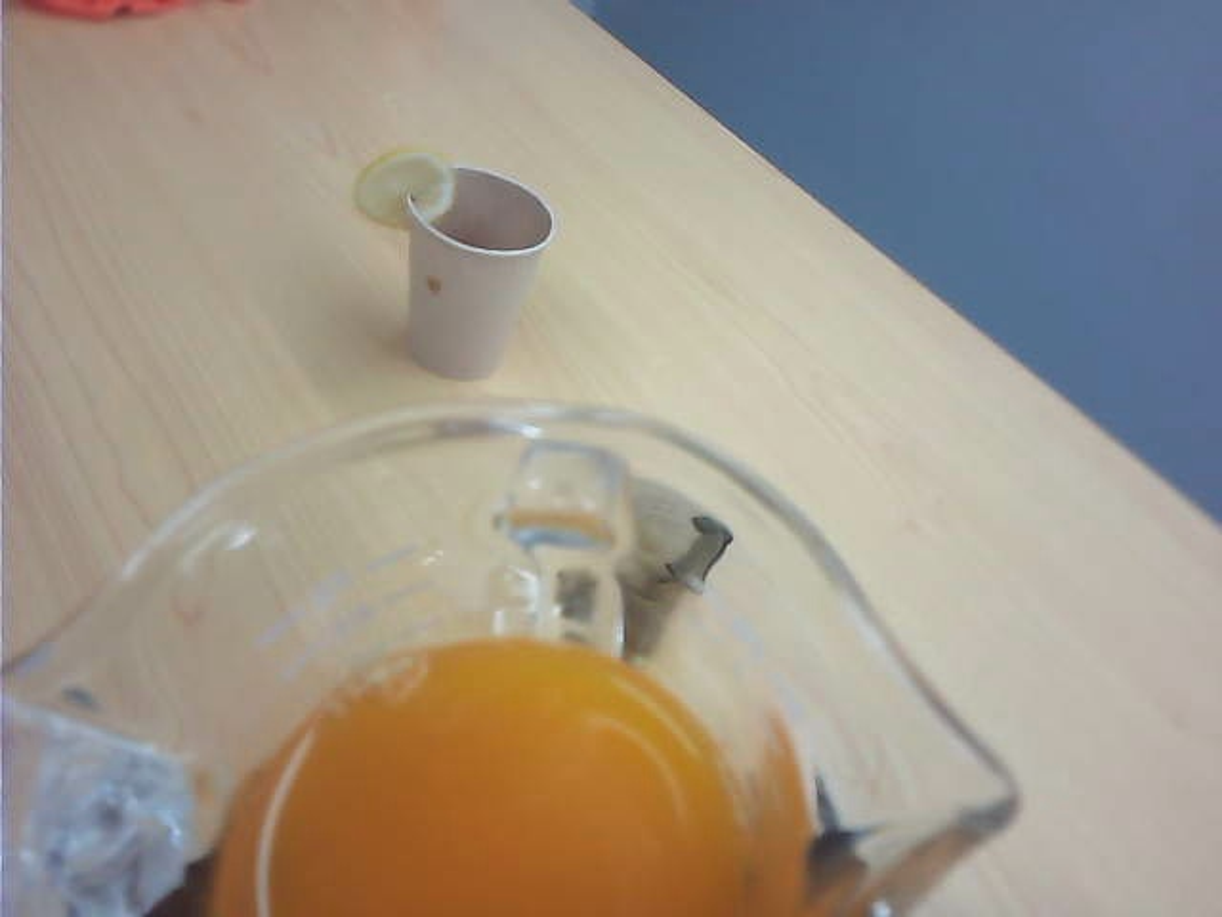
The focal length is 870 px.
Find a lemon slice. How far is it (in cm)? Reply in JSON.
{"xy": [401, 172], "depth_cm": 40.9}
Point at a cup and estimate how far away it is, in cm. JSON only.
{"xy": [472, 262], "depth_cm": 41.1}
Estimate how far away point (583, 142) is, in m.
0.715
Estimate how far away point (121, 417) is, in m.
0.399
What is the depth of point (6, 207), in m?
0.474
